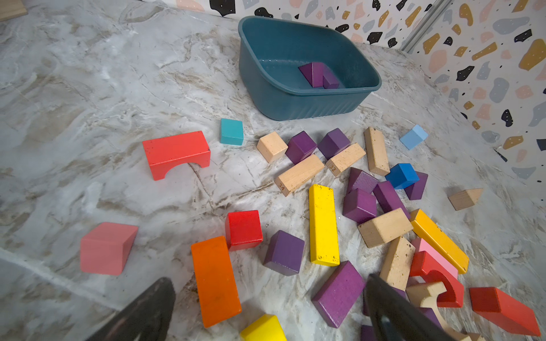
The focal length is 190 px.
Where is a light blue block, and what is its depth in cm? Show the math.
Pixel: (230, 126)
Edges: (230, 144), (232, 119)
Apparent size = √((232 - 230)² + (144 - 119)²) = 25 px
Real size ≈ 3.1 cm
Depth = focal length × real size / apparent size = 190 × 3.1 / 25 = 23.6 cm
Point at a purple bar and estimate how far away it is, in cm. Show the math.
Pixel: (334, 300)
Edges: (322, 316), (357, 271)
Apparent size = √((357 - 322)² + (316 - 271)²) = 57 px
Real size ≈ 5.8 cm
Depth = focal length × real size / apparent size = 190 × 5.8 / 57 = 19.3 cm
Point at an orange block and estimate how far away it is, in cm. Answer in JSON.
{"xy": [217, 288], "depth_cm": 15.1}
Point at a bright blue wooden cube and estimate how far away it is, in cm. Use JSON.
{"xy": [402, 176], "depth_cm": 29.2}
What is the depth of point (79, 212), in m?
0.166
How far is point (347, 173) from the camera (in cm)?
29.3
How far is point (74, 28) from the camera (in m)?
0.257
